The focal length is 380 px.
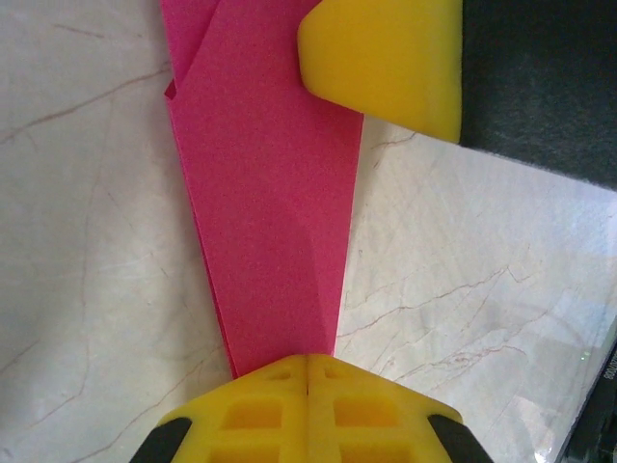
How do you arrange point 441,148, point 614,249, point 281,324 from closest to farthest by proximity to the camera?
point 281,324 → point 441,148 → point 614,249

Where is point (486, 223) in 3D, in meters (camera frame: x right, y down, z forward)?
(0.074, -0.004, 0.151)

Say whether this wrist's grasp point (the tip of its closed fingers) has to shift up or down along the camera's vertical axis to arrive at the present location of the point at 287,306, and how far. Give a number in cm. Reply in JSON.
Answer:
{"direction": "up", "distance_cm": 1.8}

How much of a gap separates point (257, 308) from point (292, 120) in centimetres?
4.1

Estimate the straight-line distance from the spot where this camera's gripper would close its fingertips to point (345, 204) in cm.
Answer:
4.3

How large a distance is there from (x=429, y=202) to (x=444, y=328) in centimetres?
4.9

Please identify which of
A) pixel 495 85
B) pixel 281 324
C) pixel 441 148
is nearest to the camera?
pixel 495 85

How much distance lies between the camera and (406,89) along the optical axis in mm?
64

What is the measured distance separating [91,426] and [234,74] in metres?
0.069

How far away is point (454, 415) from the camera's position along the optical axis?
6.4 centimetres

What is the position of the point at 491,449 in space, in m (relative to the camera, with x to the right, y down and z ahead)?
(0.089, 0.102, 0.177)

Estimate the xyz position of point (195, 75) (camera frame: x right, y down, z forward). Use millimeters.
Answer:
(-19, -28, 67)

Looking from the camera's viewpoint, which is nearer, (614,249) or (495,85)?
(495,85)

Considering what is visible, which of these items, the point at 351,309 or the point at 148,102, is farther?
the point at 351,309

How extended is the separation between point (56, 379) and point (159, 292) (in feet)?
0.069

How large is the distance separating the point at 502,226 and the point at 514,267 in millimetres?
25

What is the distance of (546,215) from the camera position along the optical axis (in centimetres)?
19.3

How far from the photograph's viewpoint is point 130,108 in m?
0.065

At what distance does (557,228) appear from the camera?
206mm

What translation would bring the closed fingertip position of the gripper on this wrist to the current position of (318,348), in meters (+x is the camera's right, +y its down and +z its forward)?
(0.003, -0.006, 0.003)

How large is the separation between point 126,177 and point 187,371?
1.56 inches

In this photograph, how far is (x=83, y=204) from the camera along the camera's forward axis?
6.2cm

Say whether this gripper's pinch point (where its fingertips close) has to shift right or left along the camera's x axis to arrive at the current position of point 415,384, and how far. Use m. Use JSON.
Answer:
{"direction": "right", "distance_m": 0.038}

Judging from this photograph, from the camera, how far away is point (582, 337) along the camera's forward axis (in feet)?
0.850

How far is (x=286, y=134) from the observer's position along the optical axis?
81 millimetres

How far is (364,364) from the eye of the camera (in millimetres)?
111

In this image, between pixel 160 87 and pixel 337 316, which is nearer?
pixel 160 87
